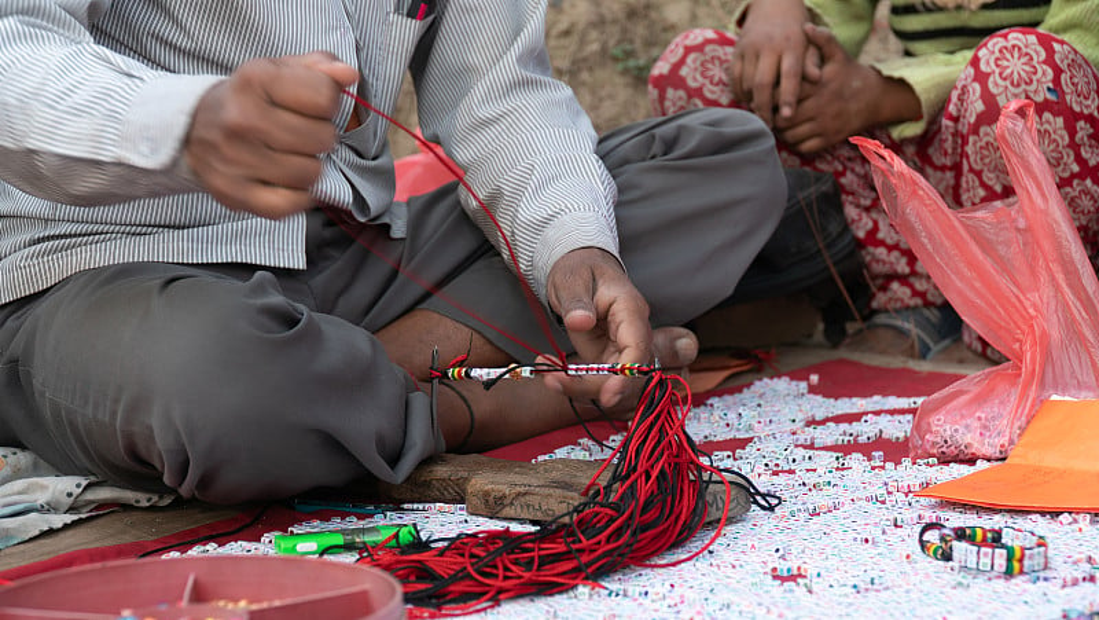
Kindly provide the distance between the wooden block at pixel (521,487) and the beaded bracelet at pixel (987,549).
29.1 centimeters
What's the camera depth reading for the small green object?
100.5 centimeters
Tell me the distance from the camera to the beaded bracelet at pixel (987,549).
92.3 centimeters
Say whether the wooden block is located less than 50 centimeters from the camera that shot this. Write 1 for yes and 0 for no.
0
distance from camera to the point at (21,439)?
119.6 centimeters
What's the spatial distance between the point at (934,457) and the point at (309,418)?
44.7 centimeters
